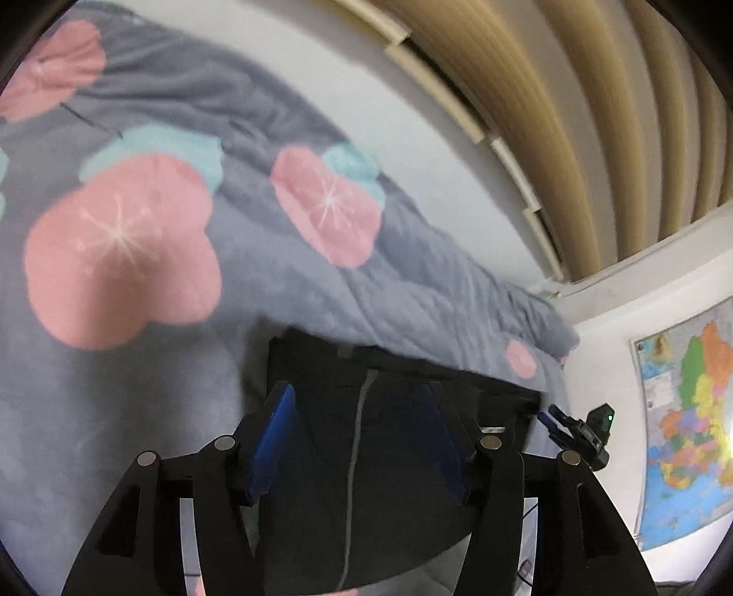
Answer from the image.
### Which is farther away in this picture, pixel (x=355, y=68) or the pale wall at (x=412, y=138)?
The pale wall at (x=412, y=138).

